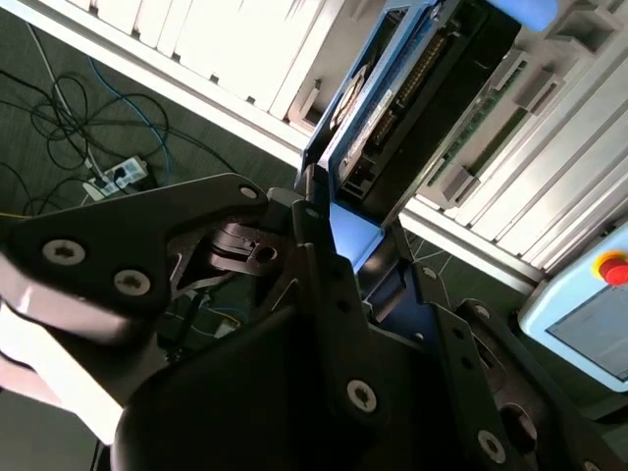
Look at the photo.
<question>Range to the disk at column 412, row 88 (centimeters)? No need to be exact.</question>
<answer>The depth of the disk at column 412, row 88 is 12 cm.</answer>
<question>I want to know how far the red button at column 610, row 268 is from the camera. Give it in centimeters. No need to be exact.</question>
<answer>The depth at the red button at column 610, row 268 is 41 cm.</answer>
<question>Find the depth of the spot at pixel column 369, row 20. Give it in centimeters. No need to be exact.</question>
<answer>In camera coordinates, the spot at pixel column 369, row 20 has a depth of 34 cm.</answer>
<question>At what distance from the camera does the spot at pixel column 541, row 42 appear (centimeters)? No need to be exact.</question>
<answer>The depth at the spot at pixel column 541, row 42 is 34 cm.</answer>
<question>How far is the spot at pixel column 363, row 178 from where the picture was taken (centimeters)? No need to be exact.</question>
<answer>From the viewpoint of this photo, the spot at pixel column 363, row 178 is 13 cm away.</answer>
<question>what is distance between the spot at pixel column 541, row 42 and the red button at column 610, row 268
Give it in centimeters. No need to be exact.</question>
<answer>The distance of the spot at pixel column 541, row 42 from the red button at column 610, row 268 is about 25 cm.</answer>
<question>Which is nearer in depth, the spot at pixel column 35, row 44 or the spot at pixel column 427, row 23?</question>
<answer>In this photo, of the spot at pixel column 35, row 44 and the spot at pixel column 427, row 23, the one closer to the camera is the spot at pixel column 427, row 23.</answer>
